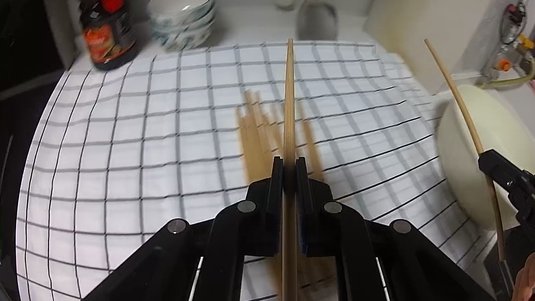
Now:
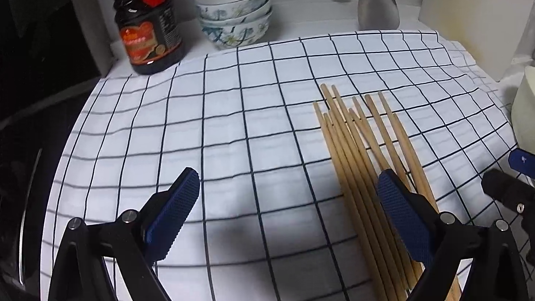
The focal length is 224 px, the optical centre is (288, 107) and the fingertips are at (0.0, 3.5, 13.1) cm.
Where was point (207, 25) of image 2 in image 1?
[156, 31]
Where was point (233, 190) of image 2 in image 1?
[163, 176]
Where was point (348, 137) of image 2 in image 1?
[257, 139]
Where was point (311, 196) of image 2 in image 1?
[223, 184]
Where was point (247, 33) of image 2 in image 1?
[189, 40]
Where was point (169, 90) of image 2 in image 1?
[120, 87]
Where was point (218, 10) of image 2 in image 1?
[166, 19]
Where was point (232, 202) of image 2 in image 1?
[162, 185]
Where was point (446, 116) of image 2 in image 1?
[363, 126]
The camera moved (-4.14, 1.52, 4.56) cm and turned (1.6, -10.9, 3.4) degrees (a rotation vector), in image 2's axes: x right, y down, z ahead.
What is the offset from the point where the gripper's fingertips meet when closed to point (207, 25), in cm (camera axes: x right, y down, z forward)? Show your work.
In image 1: (156, 31)
Lens distortion: too large to triangulate
Depth ~ 28.9 cm
Right of the camera ~ -11.6 cm
Down from the camera ~ -11.6 cm
From the fingertips = (right, down, depth) - fingertips = (-11.6, -11.6, 28.9) - (0.0, 3.5, 13.1) = (-11.6, -15.1, 15.8) cm
If I closed now, would that point be between the fingertips? no
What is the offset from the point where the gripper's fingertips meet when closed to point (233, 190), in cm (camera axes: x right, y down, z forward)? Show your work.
In image 1: (163, 176)
Lens distortion: too large to triangulate
Depth ~ 17.9 cm
Right of the camera ~ -4.8 cm
Down from the camera ~ 7.2 cm
From the fingertips = (right, down, depth) - fingertips = (-4.8, 7.2, 17.9) - (0.0, 3.5, 13.1) = (-4.8, 3.7, 4.8) cm
If I closed now, would that point be between the fingertips? no
